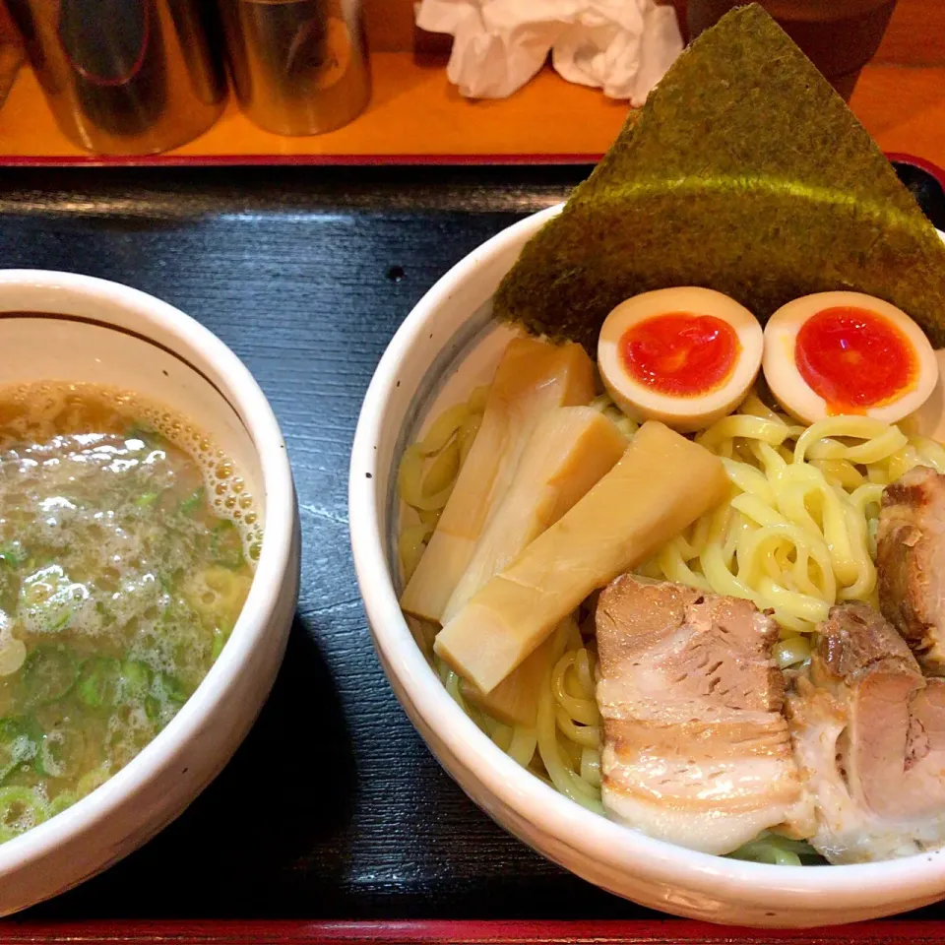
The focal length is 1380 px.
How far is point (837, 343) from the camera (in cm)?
43.6
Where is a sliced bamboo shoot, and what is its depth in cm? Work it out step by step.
Location: (584, 553)
Edges: (451, 665), (702, 447)
Apparent size = sqrt((702 - 451)^2 + (665 - 447)^2) = 332 px
True size: about 9.3 cm
Depth = focal length * true size / apparent size = 1380 * 9.3 / 332 = 38.7 cm
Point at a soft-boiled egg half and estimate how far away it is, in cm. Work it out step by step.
Location: (847, 357)
Edges: (766, 346), (937, 371)
Apparent size = sqrt((937 - 766)^2 + (371 - 346)^2) = 173 px
True size: about 5.5 cm
Depth = focal length * true size / apparent size = 1380 * 5.5 / 173 = 43.9 cm
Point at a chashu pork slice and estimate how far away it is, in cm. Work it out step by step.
Location: (693, 718)
Edges: (648, 582), (736, 848)
Apparent size = sqrt((736 - 648)^2 + (848 - 582)^2) = 280 px
True size: about 7.5 cm
Depth = focal length * true size / apparent size = 1380 * 7.5 / 280 = 37.0 cm
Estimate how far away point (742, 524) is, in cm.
42.1
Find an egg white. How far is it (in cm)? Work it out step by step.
Location: (806, 395)
Edges: (765, 349), (936, 367)
Apparent size = sqrt((936 - 765)^2 + (367 - 349)^2) = 172 px
True size: about 5.4 cm
Depth = focal length * true size / apparent size = 1380 * 5.4 / 172 = 43.3 cm
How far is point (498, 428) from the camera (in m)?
0.427
